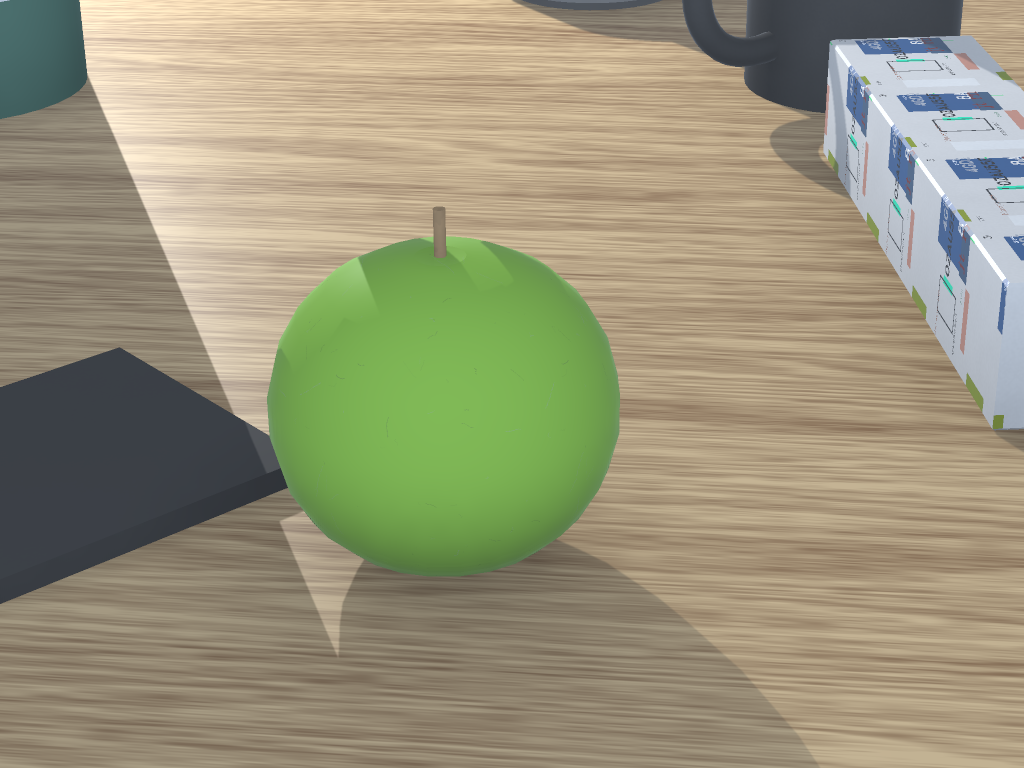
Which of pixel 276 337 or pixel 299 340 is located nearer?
pixel 299 340

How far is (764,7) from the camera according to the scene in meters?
0.70

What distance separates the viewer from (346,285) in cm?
41.3

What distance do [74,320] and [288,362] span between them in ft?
0.52

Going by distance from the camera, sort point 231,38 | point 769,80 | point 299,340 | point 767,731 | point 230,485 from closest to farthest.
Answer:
1. point 767,731
2. point 299,340
3. point 230,485
4. point 769,80
5. point 231,38

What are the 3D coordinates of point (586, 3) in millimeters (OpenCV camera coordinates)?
(29, -149, 808)

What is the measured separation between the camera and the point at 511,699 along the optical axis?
1.290 ft

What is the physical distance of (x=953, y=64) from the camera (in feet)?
2.04

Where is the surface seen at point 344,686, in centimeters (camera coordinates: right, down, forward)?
(-3.2, 5.8, 39.8)

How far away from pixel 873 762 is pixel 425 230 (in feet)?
0.90

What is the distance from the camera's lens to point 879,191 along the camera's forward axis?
0.59 metres

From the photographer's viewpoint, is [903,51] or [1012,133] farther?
[903,51]

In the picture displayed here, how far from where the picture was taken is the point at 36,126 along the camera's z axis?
69.5cm

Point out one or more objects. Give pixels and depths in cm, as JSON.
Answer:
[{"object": "box", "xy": [941, 193], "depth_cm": 52.6}]

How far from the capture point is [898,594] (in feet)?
1.40

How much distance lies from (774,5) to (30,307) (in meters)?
0.28

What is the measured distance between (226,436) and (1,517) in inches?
2.27

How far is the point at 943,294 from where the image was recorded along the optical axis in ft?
1.73
